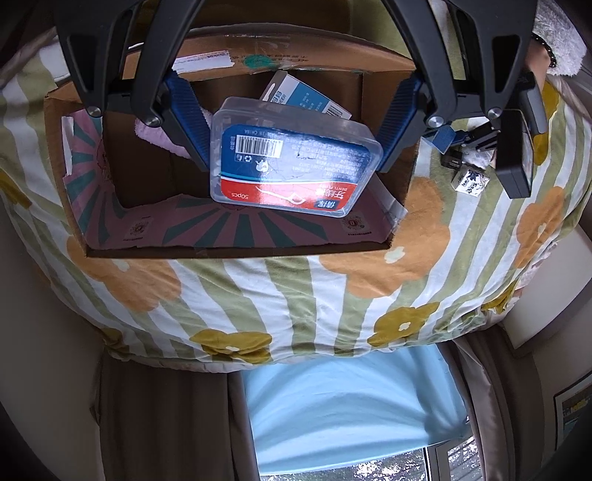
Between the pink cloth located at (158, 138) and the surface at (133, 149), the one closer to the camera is the pink cloth located at (158, 138).
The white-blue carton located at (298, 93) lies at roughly 18.5cm from the camera.
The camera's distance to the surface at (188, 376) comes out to 74.9cm.
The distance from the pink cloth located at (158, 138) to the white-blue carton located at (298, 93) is 13.7cm.
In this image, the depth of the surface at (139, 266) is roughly 35.6cm.
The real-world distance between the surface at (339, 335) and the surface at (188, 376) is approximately 68.3cm.
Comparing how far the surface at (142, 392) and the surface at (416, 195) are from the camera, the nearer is the surface at (416, 195).
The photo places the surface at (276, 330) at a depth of 56.7cm.
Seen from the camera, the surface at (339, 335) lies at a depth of 63.3cm.
